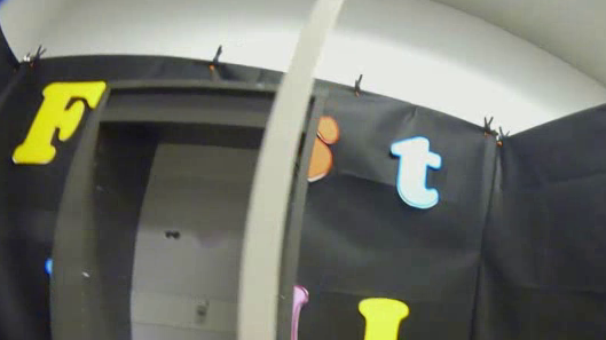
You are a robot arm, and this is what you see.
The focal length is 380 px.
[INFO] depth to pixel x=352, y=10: 142.8 cm.
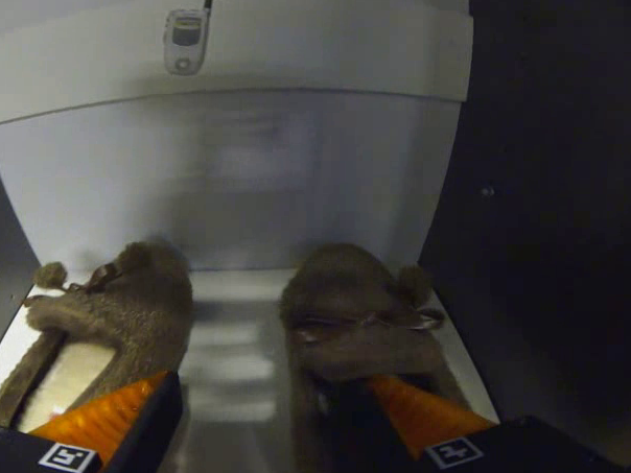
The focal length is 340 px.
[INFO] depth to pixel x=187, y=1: 12.5 cm.
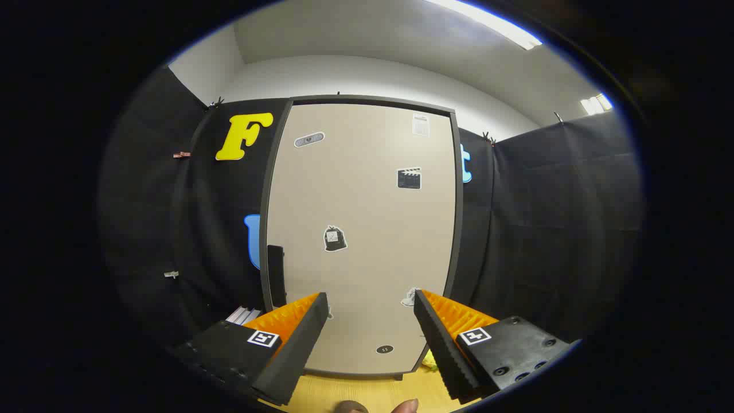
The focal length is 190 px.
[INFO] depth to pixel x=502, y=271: 83.2 cm.
